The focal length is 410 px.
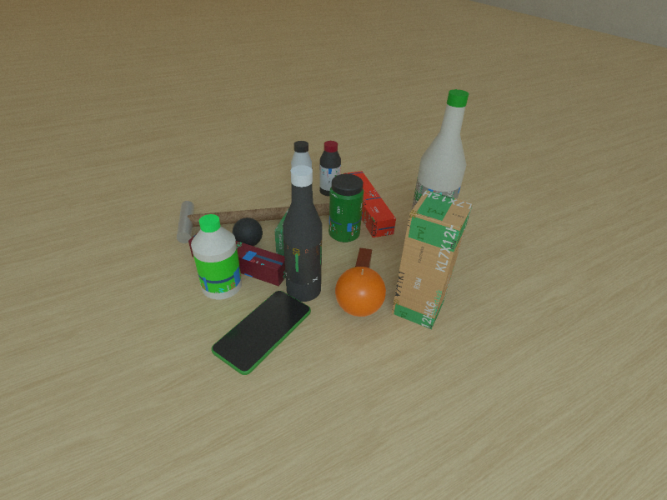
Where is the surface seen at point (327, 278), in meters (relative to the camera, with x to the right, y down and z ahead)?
(-0.011, 0.051, 0.741)

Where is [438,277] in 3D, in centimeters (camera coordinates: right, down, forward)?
(15.0, 4.0, 59.2)

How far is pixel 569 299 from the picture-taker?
72.0 cm

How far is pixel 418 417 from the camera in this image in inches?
21.45

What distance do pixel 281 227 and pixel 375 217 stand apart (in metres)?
0.20

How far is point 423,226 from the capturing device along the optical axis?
0.55 m

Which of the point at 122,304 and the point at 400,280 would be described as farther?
the point at 122,304

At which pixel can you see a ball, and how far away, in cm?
[248,231], 76.2 cm

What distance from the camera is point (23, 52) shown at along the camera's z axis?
5.659ft

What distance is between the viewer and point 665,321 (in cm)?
68.9

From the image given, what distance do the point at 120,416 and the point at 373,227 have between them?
52.4 centimetres

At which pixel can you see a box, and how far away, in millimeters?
(429,257), 579 millimeters

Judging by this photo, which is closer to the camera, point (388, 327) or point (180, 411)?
point (180, 411)

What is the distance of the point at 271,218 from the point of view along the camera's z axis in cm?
85.9

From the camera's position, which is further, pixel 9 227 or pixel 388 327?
pixel 9 227

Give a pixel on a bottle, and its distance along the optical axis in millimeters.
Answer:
(303, 238), 610 millimeters

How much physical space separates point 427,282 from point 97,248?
612 millimetres

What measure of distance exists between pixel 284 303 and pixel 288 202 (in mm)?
315

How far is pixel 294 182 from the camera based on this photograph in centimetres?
56.9

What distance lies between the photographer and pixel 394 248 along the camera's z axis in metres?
0.81
